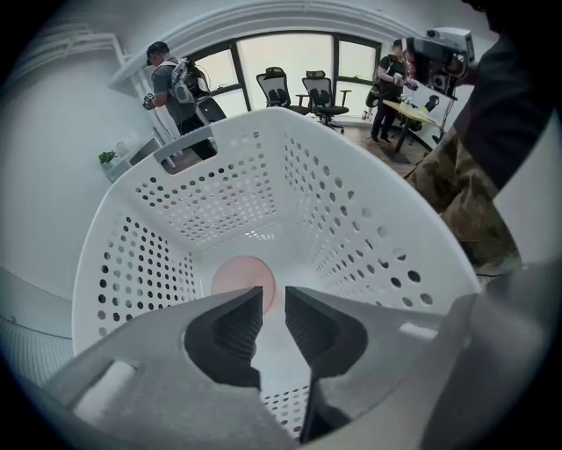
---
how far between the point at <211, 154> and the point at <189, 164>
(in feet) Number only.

3.2

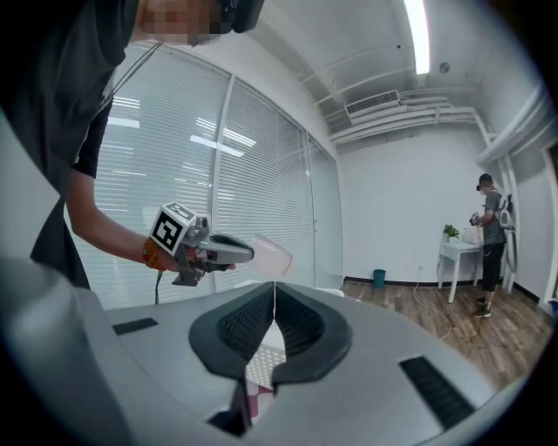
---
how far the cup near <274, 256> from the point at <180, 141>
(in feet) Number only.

2.4

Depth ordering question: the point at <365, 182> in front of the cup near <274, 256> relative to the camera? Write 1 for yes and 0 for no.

0

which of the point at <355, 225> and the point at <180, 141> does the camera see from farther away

point at <355, 225>

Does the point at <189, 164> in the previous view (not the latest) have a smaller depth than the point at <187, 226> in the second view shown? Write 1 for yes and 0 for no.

0

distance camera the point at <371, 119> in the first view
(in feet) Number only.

6.8

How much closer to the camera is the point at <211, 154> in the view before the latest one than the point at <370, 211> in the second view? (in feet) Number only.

2.2

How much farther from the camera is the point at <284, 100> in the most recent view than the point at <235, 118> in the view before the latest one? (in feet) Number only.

3.4

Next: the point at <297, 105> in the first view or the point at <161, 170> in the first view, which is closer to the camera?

point at <161, 170> in the first view

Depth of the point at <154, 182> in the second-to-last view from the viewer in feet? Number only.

0.5

